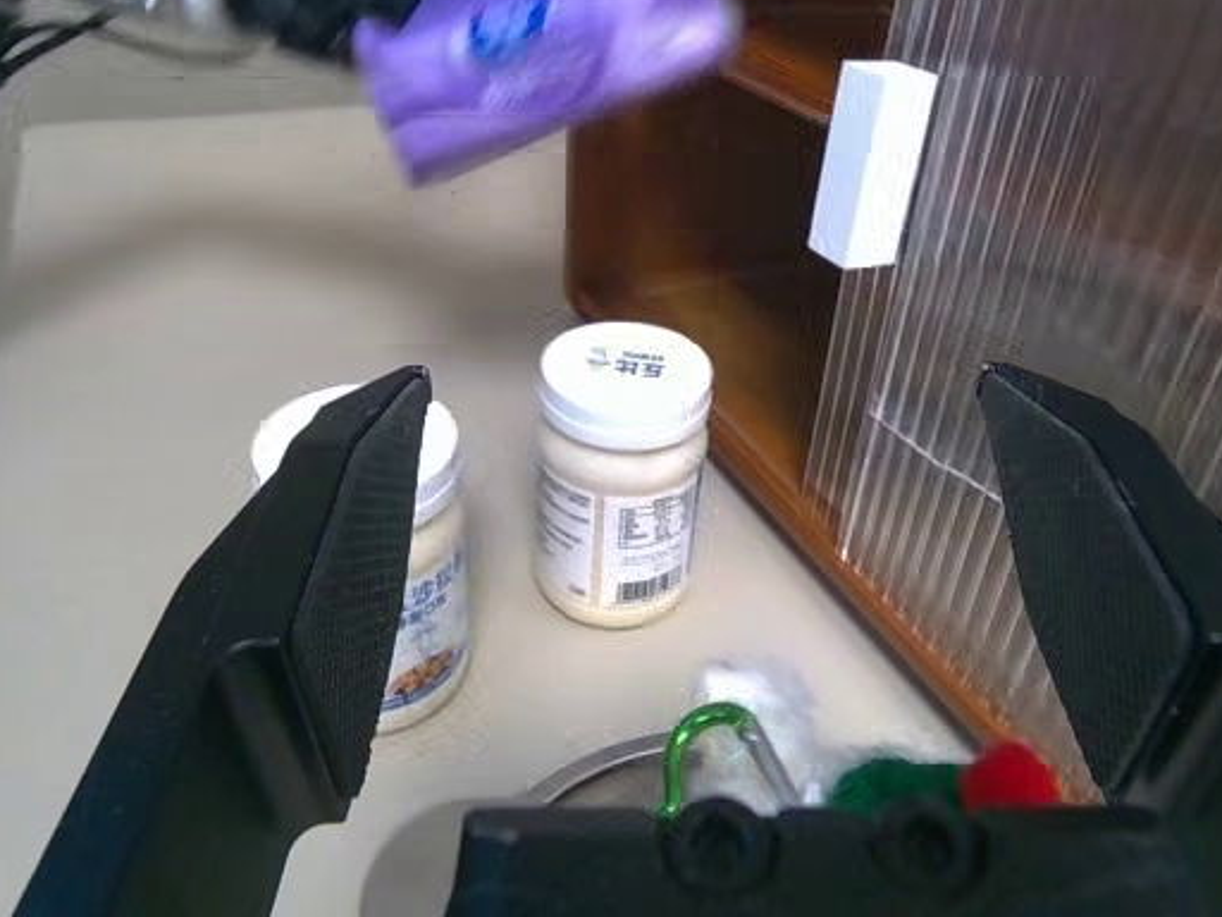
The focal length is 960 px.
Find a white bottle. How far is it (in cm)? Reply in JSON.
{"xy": [624, 385], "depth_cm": 29.3}
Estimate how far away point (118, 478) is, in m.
0.368
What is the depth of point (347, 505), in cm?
8.2
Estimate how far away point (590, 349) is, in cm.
30.8
